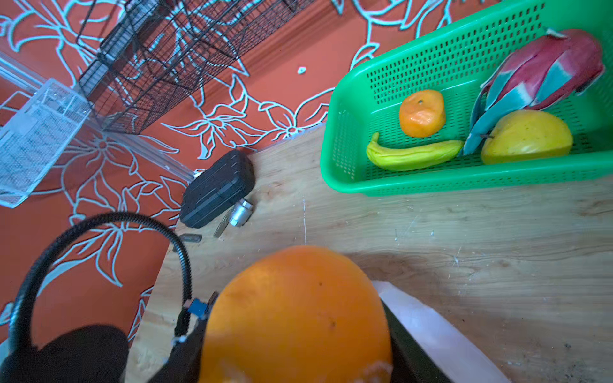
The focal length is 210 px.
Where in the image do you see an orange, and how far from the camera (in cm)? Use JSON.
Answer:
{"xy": [296, 305], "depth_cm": 6.7}

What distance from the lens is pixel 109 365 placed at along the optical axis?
18.3 centimetres

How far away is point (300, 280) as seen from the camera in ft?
0.236

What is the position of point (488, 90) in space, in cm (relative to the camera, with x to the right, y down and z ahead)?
(27.1, -13.3, 31.0)

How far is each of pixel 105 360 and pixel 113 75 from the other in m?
0.581

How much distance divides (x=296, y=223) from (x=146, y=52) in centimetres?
48.3

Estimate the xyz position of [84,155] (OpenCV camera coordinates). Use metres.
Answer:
(-0.639, -0.091, 0.632)

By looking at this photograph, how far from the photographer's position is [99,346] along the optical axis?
7.33 inches

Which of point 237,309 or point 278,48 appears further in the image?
point 278,48

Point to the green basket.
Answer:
(465, 185)

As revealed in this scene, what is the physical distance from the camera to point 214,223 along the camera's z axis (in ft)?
2.169

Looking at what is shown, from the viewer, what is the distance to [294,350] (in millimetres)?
61

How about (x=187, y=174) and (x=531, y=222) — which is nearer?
(x=531, y=222)

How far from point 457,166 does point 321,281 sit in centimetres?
36.1

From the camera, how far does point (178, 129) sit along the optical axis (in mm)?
681

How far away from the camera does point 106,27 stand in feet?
1.448

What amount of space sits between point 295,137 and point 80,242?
2.140 ft

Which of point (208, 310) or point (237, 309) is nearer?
point (237, 309)

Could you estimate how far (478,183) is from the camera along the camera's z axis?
28.9 centimetres
